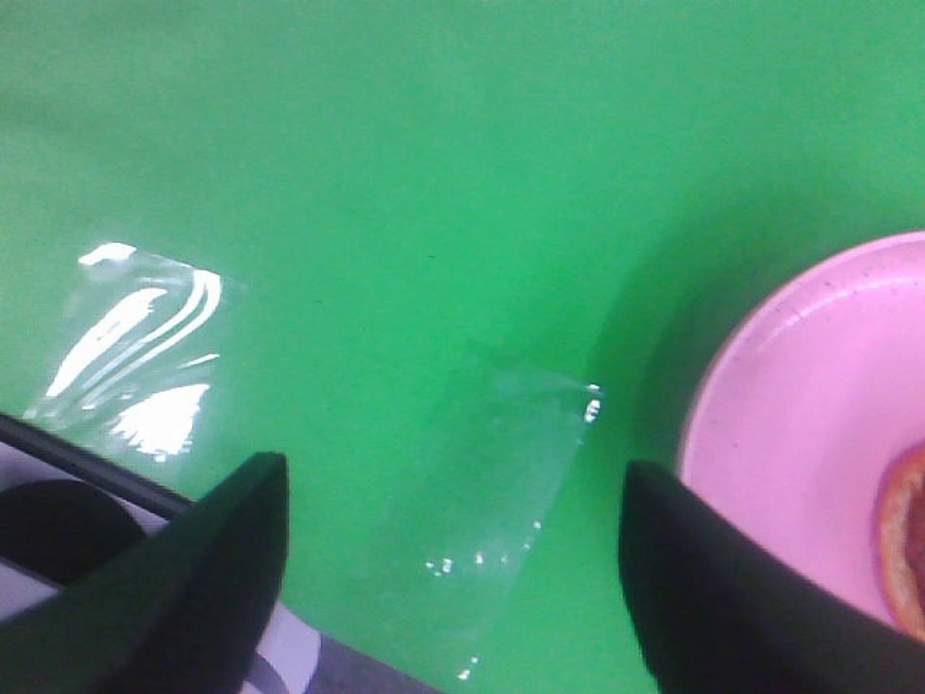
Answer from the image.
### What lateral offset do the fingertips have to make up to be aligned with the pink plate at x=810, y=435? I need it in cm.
13.6 centimetres to the right.

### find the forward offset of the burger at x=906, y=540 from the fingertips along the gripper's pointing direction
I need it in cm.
About 13.0 centimetres.

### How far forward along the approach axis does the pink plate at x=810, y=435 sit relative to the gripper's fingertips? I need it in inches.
About 5.6 inches.

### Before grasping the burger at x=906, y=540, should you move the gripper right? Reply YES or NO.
YES.

